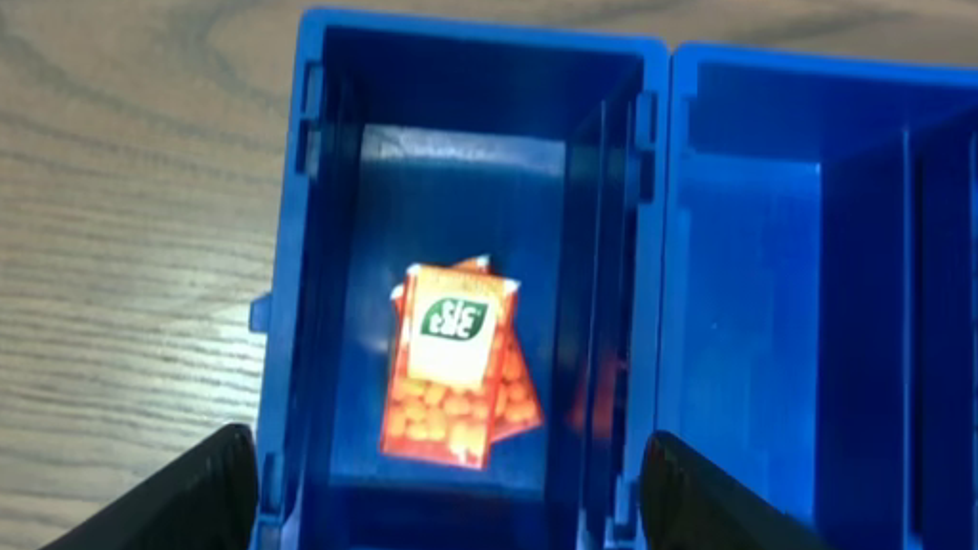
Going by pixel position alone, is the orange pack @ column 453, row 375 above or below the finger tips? above
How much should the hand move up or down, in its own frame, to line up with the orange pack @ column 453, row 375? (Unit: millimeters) 46 down
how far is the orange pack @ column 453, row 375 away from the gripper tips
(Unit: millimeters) 92
